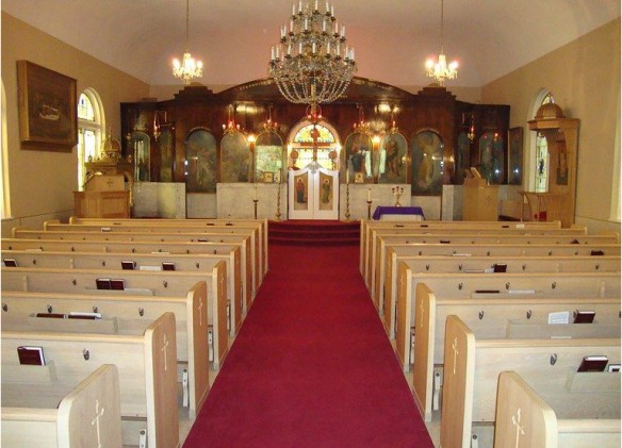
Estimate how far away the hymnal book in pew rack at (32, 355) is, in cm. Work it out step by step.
Opposite edges: (17, 356), (44, 356)
True span: about 14.4 cm
Apparent span = 44 - 17 = 27 px
Focal length: about 540 px
Depth = focal length * true span / apparent span = 540 * 14.4 / 27 = 288.0 cm
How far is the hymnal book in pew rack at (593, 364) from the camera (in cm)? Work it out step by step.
Opposite edges: (579, 363), (608, 363)
True span: about 14.8 cm
Apparent span = 608 - 579 = 29 px
Depth = focal length * true span / apparent span = 540 * 14.8 / 29 = 275.6 cm
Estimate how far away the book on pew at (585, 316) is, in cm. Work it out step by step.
Opposite edges: (573, 317), (594, 317)
True span: about 15.0 cm
Apparent span = 594 - 573 = 21 px
Depth = focal length * true span / apparent span = 540 * 15.0 / 21 = 385.7 cm
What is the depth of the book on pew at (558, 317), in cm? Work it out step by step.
Opposite edges: (547, 318), (570, 317)
True span: about 15.9 cm
Apparent span = sqrt((570 - 547)^2 + (318 - 317)^2) = 23 px
Depth = focal length * true span / apparent span = 540 * 15.9 / 23 = 373.3 cm
